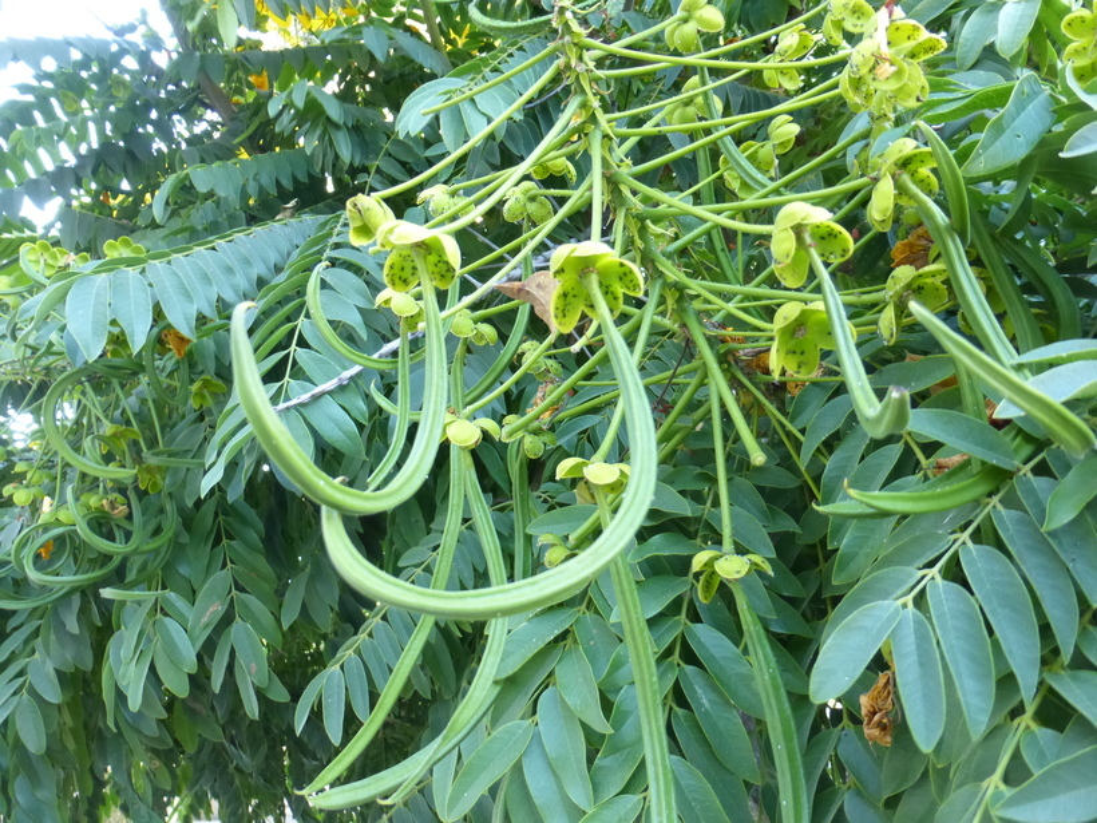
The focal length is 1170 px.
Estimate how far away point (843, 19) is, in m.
0.657
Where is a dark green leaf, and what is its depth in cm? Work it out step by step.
Location: (965, 651)
Edges: (945, 581), (985, 728)
Apparent size = sqrt((985 - 945)**2 + (728 - 581)**2) = 152 px
True size ~ 6.8 cm
Distance from the camera = focal length * true size / apparent size = 1170 * 6.8 / 152 = 52.3 cm
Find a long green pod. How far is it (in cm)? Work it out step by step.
Location: (492, 648)
Edges: (404, 798), (471, 452)
Apparent size = sqrt((471 - 404)**2 + (798 - 452)**2) = 352 px
True size ~ 18.0 cm
Distance from the camera = focal length * true size / apparent size = 1170 * 18.0 / 352 = 59.8 cm
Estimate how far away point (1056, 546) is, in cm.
52.9
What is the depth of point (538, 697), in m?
0.664
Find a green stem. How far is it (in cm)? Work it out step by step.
Location: (723, 386)
Edges: (684, 305), (760, 465)
Apparent size = sqrt((760 - 684)**2 + (465 - 305)**2) = 177 px
True size ~ 9.4 cm
Distance from the camera = focal length * true size / apparent size = 1170 * 9.4 / 177 = 62.1 cm
